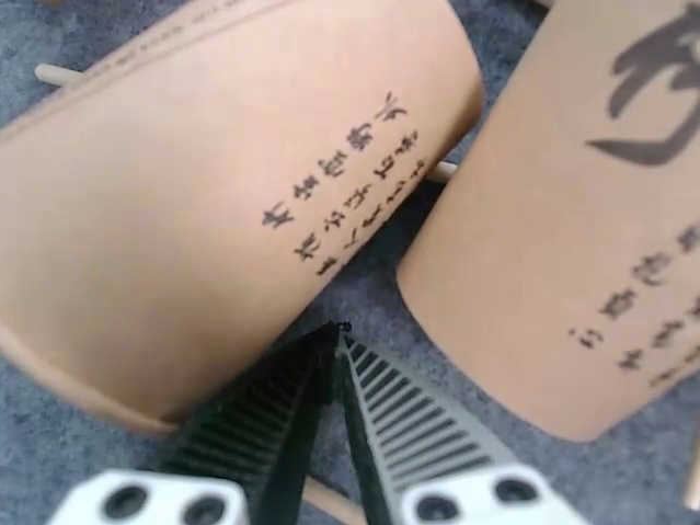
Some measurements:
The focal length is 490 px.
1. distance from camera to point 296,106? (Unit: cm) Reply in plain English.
From the viewpoint of this photo, point 296,106 is 8.2 cm away.
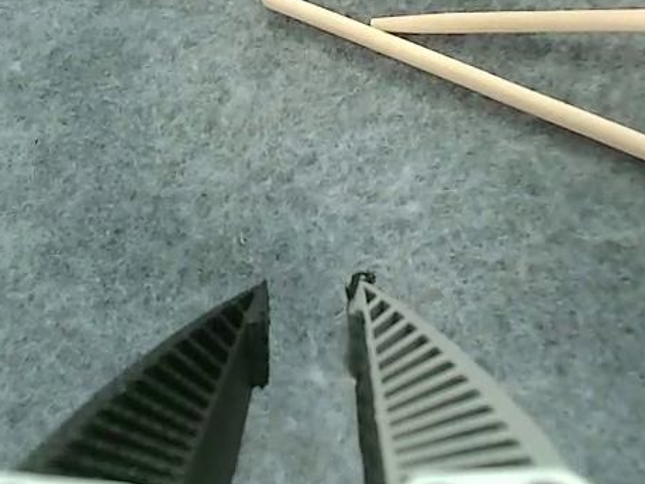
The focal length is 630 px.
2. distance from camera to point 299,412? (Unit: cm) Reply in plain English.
From the viewpoint of this photo, point 299,412 is 16.3 cm away.
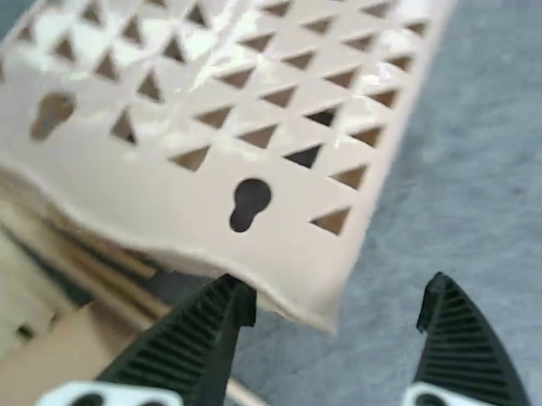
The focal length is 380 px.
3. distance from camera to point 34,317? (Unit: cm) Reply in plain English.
From the viewpoint of this photo, point 34,317 is 17.4 cm away.
